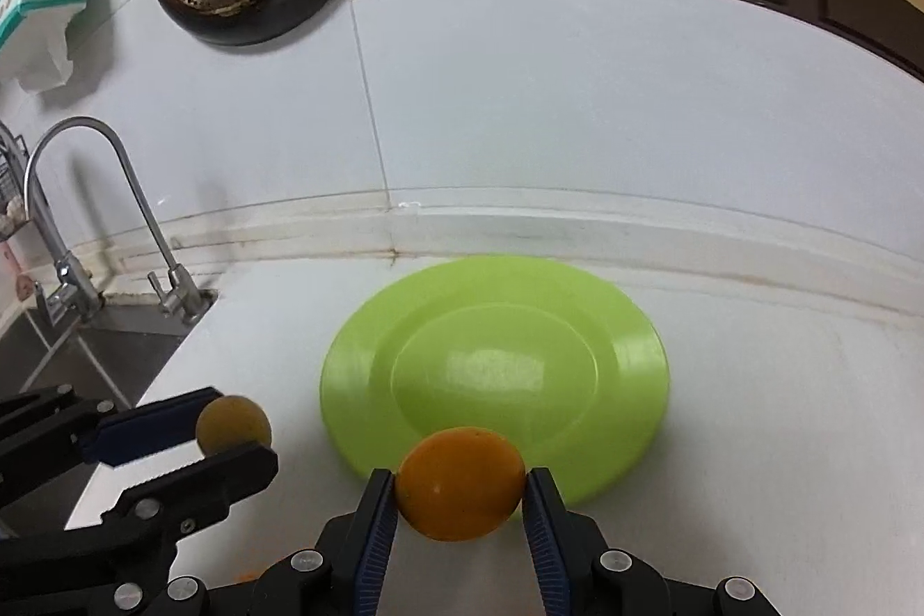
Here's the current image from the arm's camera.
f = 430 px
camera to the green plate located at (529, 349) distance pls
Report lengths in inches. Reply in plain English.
The z-distance from the camera to the green plate located at (529, 349) is 11.2 inches.

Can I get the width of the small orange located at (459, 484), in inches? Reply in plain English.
For the small orange located at (459, 484), the width is 1.4 inches.

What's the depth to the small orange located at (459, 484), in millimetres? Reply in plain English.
From the viewpoint of this photo, the small orange located at (459, 484) is 107 millimetres away.

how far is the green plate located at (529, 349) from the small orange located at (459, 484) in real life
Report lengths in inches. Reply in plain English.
The distance from the small orange located at (459, 484) to the green plate located at (529, 349) is 7.4 inches.

